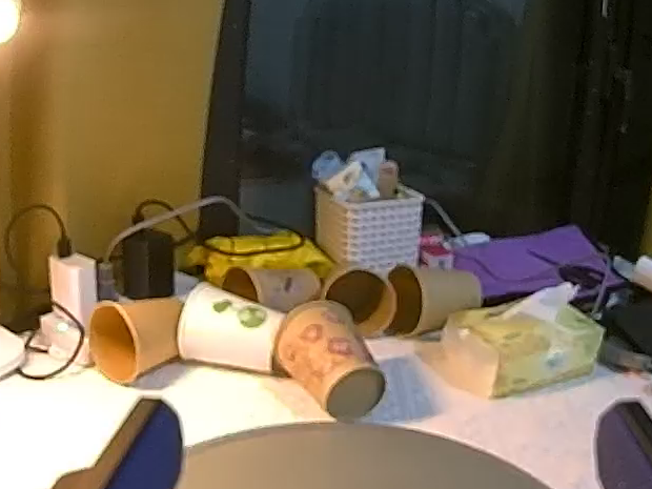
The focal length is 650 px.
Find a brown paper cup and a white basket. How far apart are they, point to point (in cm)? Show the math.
Brown paper cup: pixel (321, 348), depth ~ 48.7 cm
White basket: pixel (373, 233), depth ~ 69.6 cm
Offset across the image ~ 9.8 cm
Depth offset = 69.6 - 48.7 = 20.9 cm
Total distance = sqrt(offset across the image**2 + depth offset**2) = sqrt(9.8**2 + 20.9**2) = 23.1 cm
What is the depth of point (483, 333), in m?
0.542
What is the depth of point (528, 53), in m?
1.179
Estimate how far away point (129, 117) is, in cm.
57.0
